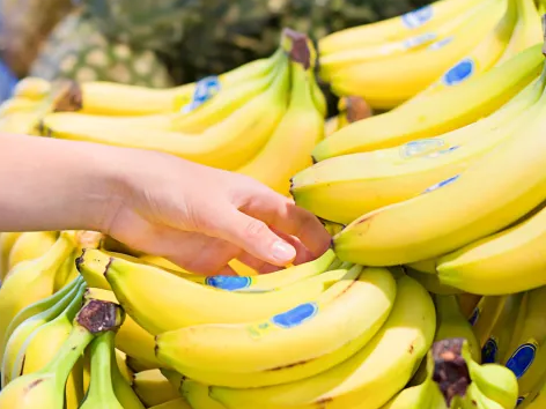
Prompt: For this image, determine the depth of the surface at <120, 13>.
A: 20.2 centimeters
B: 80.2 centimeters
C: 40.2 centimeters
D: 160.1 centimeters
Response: D

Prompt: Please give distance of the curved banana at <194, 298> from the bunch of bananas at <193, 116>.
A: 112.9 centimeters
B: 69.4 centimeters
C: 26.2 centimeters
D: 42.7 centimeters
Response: C

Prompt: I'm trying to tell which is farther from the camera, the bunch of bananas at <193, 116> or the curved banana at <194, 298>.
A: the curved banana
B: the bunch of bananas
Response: B

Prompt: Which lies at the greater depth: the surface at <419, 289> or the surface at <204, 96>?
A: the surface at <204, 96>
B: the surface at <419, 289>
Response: A

